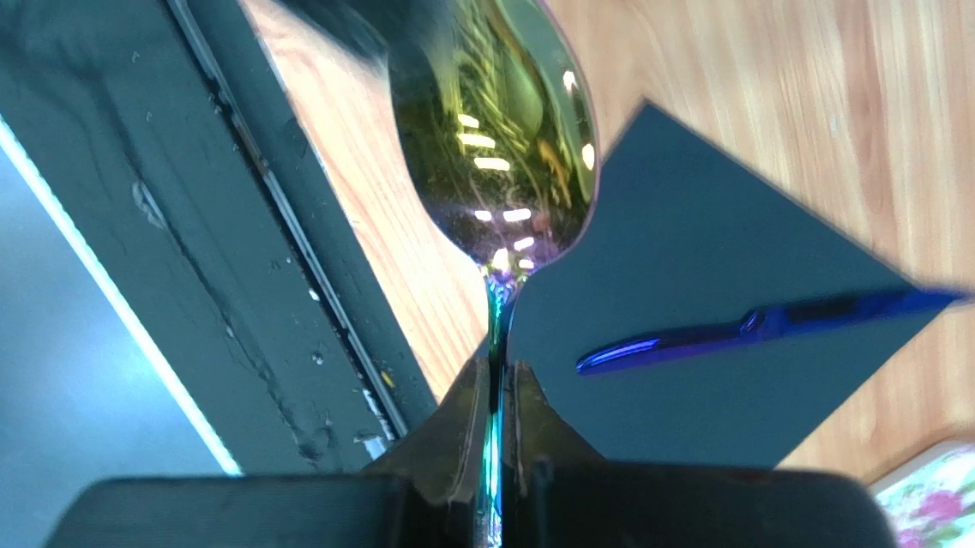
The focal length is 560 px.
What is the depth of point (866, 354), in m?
0.310
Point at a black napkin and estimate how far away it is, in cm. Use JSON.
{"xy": [701, 249], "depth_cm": 29.6}
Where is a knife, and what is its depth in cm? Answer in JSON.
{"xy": [773, 322], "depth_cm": 30.6}
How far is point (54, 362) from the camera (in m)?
0.369
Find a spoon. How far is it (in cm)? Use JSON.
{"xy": [487, 84], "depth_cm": 9.7}
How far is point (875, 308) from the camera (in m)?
0.298
